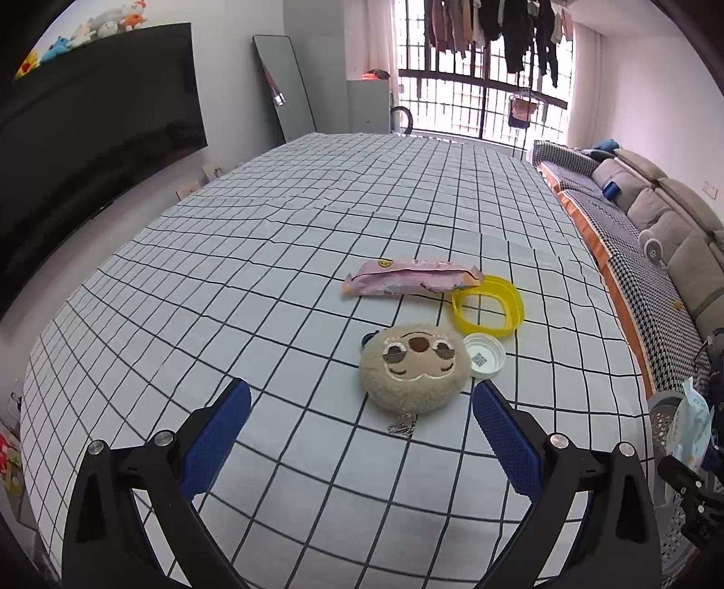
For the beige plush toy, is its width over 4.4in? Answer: no
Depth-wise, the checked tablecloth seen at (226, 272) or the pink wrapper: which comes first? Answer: the pink wrapper
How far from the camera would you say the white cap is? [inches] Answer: 8.4in
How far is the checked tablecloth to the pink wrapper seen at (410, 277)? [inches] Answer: 8.6in
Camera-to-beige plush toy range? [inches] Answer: 6.6in
